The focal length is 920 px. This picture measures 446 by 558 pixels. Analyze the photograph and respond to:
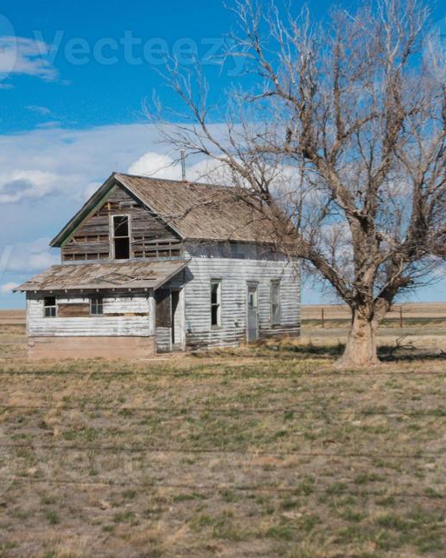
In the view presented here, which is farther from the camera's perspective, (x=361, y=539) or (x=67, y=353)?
(x=67, y=353)

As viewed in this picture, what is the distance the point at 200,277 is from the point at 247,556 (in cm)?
2446

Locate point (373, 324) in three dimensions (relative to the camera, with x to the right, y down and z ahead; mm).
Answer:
(4112, 1252, 25270)

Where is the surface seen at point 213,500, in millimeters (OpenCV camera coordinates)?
(-100, 2392, 9974)

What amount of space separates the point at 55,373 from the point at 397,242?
993 cm

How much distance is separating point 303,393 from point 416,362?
8.53 metres

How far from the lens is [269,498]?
9997 mm

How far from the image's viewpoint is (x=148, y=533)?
8.57 meters

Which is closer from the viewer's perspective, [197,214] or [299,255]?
[299,255]

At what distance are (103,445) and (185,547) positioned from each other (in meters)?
5.40

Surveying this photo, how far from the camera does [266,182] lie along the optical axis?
2388 centimetres

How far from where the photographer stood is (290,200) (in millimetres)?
23906

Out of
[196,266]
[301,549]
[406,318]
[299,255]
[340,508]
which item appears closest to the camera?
[301,549]

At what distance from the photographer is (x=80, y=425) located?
1525 centimetres

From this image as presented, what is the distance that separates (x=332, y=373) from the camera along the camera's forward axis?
23.7 metres

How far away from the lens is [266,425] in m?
15.0

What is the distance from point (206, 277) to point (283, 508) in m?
23.1

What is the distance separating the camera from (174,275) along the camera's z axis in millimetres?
30844

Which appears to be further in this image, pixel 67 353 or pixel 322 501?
pixel 67 353

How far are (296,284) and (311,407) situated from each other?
71.4 feet

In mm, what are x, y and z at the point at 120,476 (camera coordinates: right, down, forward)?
(-1257, 2422, 11265)

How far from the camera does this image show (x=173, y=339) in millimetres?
31368

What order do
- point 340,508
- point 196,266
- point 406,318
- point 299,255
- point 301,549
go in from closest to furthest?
point 301,549, point 340,508, point 299,255, point 196,266, point 406,318
